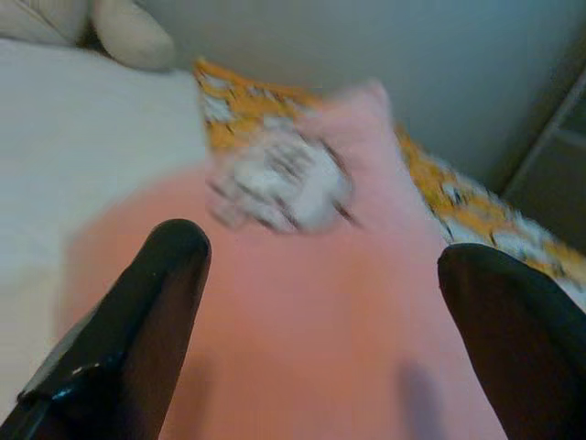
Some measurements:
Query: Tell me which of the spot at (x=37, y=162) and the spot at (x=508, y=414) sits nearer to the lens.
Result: spot at (x=508, y=414)
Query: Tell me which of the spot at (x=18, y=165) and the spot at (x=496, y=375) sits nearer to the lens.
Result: spot at (x=496, y=375)
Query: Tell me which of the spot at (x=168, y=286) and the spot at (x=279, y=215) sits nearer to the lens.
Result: spot at (x=168, y=286)
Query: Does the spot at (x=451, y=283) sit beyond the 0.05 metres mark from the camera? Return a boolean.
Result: True
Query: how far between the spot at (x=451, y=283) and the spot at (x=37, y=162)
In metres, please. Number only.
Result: 0.537
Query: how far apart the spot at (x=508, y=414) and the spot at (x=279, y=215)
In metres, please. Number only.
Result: 0.144
